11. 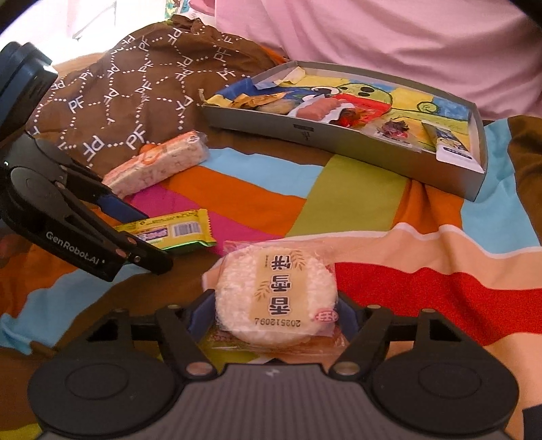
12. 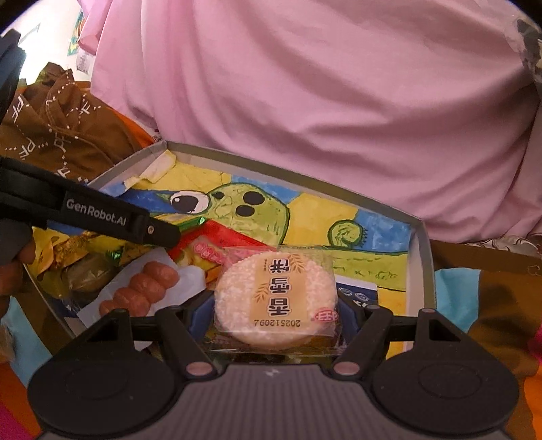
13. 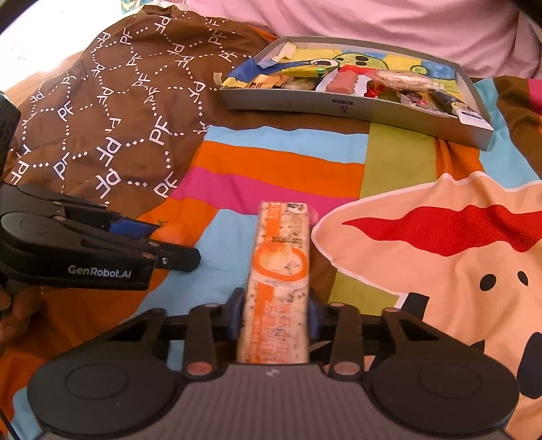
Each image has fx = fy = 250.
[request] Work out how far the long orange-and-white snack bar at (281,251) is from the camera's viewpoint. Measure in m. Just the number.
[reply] 0.137
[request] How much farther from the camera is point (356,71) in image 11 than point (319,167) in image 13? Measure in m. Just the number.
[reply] 0.121
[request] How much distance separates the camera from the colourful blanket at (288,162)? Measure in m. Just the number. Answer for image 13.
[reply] 0.246
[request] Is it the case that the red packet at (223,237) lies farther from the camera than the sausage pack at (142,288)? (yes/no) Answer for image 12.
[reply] Yes.
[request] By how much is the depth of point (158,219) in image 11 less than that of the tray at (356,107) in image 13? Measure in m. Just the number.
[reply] 0.036
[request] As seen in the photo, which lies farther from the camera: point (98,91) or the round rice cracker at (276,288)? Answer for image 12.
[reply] point (98,91)
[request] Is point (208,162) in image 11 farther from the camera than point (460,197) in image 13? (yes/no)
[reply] Yes.
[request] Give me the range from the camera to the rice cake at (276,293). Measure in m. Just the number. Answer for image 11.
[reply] 0.125
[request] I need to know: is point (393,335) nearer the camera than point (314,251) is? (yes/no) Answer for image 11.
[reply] Yes.
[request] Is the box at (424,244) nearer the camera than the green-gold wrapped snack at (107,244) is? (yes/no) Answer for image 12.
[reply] No.
